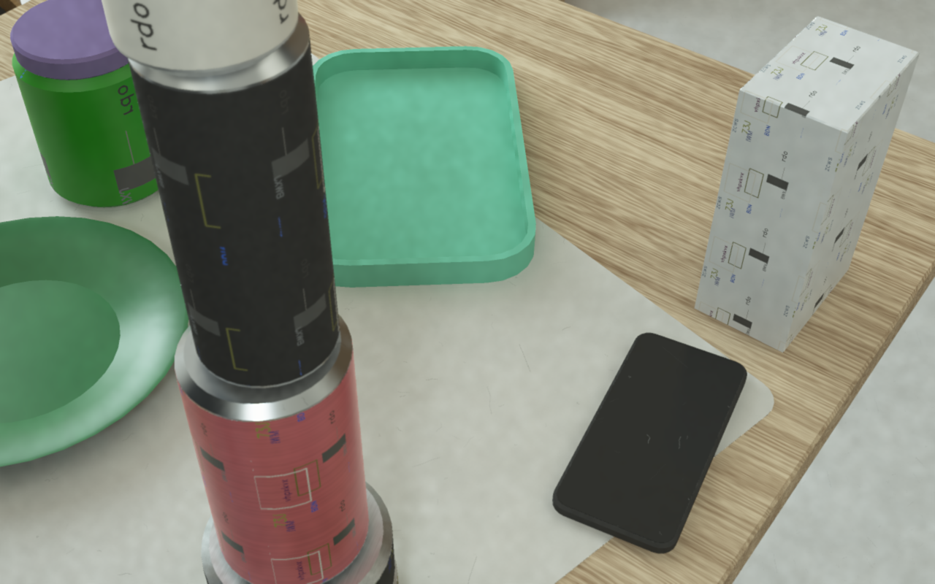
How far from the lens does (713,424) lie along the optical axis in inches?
25.12

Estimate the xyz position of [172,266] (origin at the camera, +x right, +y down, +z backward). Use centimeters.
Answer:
(-18.1, -1.6, -70.9)

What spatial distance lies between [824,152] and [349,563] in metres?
0.31

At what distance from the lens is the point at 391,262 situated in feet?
2.34

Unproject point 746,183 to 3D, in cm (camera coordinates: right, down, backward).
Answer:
(15.3, -5.9, -63.2)

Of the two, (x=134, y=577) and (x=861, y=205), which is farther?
(x=861, y=205)

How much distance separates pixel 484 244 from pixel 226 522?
330 mm

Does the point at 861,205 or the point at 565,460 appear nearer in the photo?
the point at 565,460

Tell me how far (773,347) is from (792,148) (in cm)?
14.1

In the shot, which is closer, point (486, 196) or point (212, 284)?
point (212, 284)

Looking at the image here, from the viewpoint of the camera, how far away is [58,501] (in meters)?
0.61

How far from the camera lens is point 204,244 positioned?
1.188 ft

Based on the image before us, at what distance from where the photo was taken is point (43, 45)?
0.71 meters

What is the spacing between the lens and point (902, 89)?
0.63 metres

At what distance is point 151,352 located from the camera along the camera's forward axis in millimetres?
666

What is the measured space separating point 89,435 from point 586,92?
45.5 cm

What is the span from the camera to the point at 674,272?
29.05 inches
